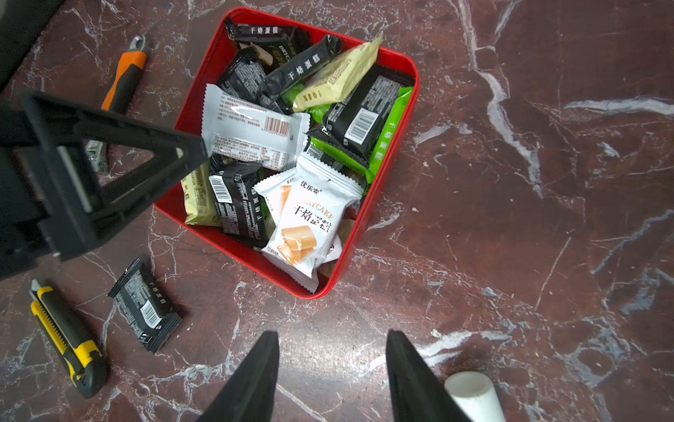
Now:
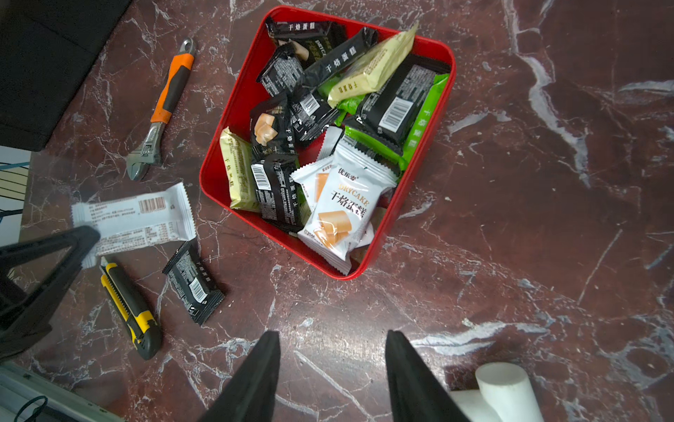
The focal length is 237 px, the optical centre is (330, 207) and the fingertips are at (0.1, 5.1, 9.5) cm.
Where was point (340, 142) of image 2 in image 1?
[302, 154]
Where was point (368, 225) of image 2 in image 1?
[334, 240]
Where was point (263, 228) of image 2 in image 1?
[223, 245]
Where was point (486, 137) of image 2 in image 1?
[449, 149]
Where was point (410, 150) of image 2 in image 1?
[377, 162]
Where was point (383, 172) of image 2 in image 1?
[348, 184]
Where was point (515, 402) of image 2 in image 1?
[484, 410]
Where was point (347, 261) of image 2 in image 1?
[314, 277]
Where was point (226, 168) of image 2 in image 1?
[180, 180]
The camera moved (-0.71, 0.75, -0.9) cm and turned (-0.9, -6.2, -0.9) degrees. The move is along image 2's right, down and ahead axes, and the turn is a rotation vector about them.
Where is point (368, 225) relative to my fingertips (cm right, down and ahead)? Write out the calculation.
Same point in image 1: (334, 240)
Lens distortion: small, but non-square pixels can throw off triangulation
Estimated depth ≈ 19.7 cm
Right of the camera = (x − centre x) × depth ÷ focal length = (368 − 330) × 19.7 ÷ 237 = 3.2 cm
Down from the camera = (y − centre y) × depth ÷ focal length = (225 − 207) × 19.7 ÷ 237 = 1.5 cm
From the fingertips = (right, down, depth) − fingertips = (3.2, 1.5, 19.7) − (0.1, 5.1, 9.5) = (3.1, -3.6, 10.2) cm
Between the fingers? no
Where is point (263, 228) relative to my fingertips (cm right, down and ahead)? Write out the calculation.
Same point in image 1: (223, 245)
Lens distortion: small
Corrected for the turn = (223, 245) rotated by (0.9, 6.2, 0.9) degrees = (252, 238)
Shift in x = 252 − 263 = -11 px
Pixels from centre = 252 − 330 = -78 px
Depth = (focal length × move right − pixels from centre × move ahead) ÷ shift = (237 × (-0.71) − (-78) × (-0.9)) ÷ (-11) = (-168.27 − 70.2) ÷ (-11) = -238.47 ÷ (-11) = 21.7 cm
Right of the camera ≈ -6.1 cm
Down from the camera ≈ 1.7 cm
From the fingertips = (right, down, depth) − fingertips = (-6.1, 1.7, 21.7) − (0.1, 5.1, 9.5) = (-6.2, -3.4, 12.2) cm
Between the fingers? no
